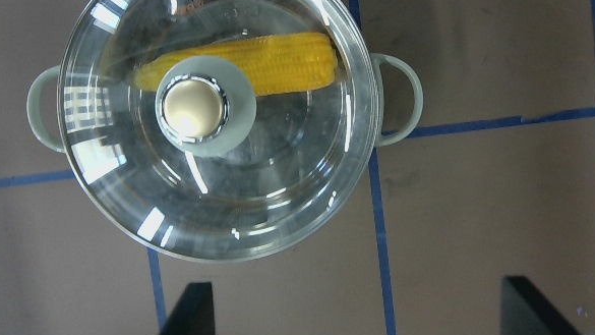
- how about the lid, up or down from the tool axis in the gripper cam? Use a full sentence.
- Per the wrist feed, pointing the jaws at the lid needs a move up.
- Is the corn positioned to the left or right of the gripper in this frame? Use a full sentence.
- Compared with the jaws, the corn is off to the left.
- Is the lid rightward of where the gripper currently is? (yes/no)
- No
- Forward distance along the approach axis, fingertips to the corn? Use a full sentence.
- Ignoring sideways offset, the corn is ahead of the fingertips along the gripper's pointing direction by 233 mm.
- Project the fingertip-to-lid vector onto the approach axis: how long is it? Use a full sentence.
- Counting only the direction the gripper points, the lid is ahead of the jaw tips by 141 mm.
